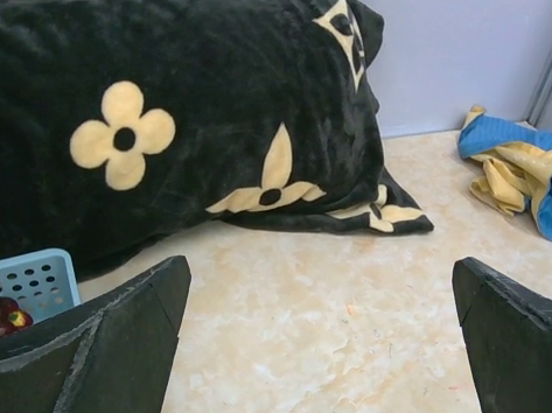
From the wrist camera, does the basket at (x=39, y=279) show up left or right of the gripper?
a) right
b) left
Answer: b
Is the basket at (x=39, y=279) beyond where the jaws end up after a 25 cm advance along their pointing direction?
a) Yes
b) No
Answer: b
